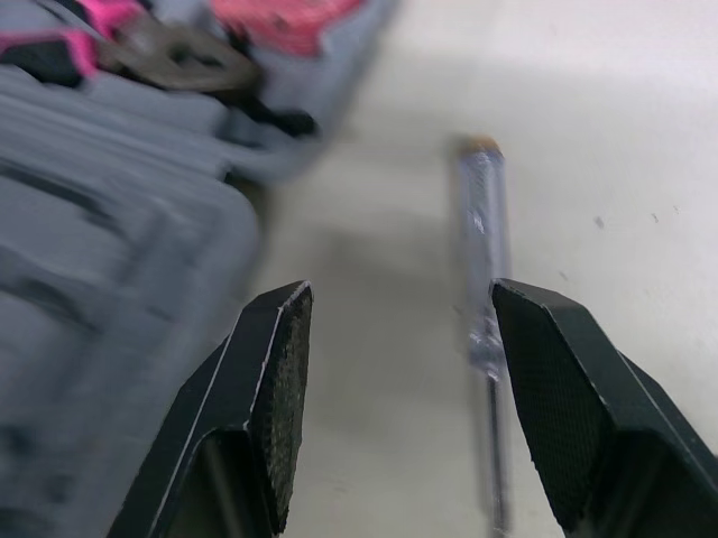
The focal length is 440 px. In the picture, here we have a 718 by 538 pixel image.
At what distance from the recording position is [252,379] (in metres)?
0.063

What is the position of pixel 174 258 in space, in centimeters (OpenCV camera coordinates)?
(-5.5, -0.3, 13.0)

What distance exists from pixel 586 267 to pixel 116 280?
143 millimetres

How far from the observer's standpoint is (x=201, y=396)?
63 millimetres

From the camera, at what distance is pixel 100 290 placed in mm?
131

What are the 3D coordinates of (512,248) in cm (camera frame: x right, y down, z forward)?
(4.8, -0.6, 13.6)

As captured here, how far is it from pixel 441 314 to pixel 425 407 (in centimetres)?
2.7

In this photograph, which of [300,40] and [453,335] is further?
[300,40]

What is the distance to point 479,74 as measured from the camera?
16.1 centimetres

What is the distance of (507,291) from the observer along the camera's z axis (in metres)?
0.100

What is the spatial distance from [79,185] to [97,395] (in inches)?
2.58

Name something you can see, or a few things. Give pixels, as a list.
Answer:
- slim clear-handled screwdriver (481,229)

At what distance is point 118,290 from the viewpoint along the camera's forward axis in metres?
0.132

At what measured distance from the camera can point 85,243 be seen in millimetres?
133

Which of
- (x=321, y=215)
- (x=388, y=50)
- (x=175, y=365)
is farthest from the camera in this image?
(x=388, y=50)

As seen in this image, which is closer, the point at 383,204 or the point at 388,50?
the point at 383,204

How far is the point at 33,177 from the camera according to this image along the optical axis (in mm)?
139

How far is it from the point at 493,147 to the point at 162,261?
0.113m
